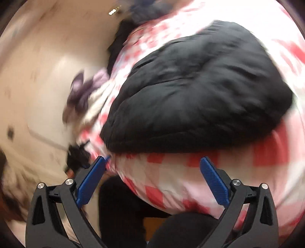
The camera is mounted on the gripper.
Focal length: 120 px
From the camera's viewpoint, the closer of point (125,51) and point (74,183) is point (74,183).
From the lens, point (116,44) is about 31.5 inches away.
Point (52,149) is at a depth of 29.9 inches.
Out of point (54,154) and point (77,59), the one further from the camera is point (77,59).
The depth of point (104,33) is 39.5 inches.
